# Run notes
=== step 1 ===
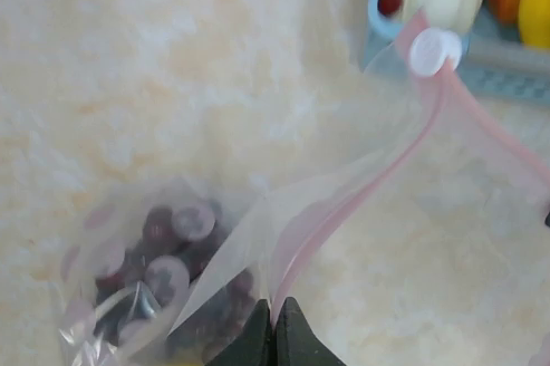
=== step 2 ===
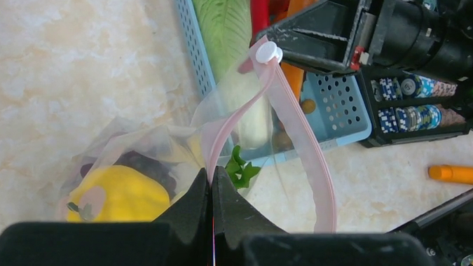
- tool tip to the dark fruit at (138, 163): 7.5 inches
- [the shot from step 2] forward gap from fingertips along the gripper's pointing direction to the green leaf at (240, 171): 4.6 inches
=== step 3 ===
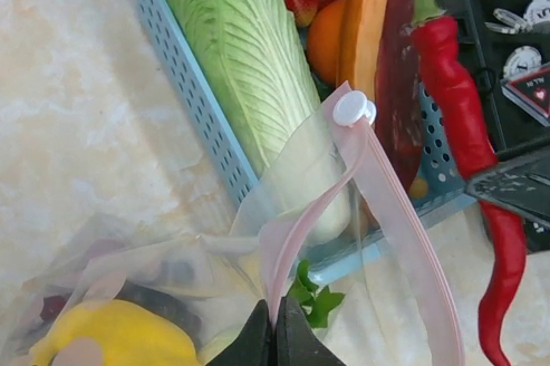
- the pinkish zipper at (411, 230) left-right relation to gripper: Right
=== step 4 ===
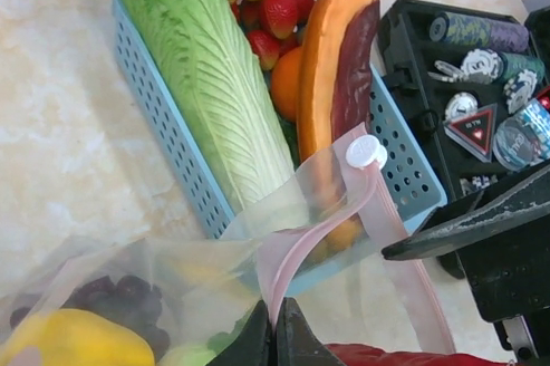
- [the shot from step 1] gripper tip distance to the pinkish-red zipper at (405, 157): 10.3 inches
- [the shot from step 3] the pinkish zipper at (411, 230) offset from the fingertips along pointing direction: 2.0 inches
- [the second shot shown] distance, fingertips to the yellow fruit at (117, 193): 5.8 inches
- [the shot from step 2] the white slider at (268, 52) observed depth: 7.6 inches
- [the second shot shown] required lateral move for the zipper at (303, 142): Right
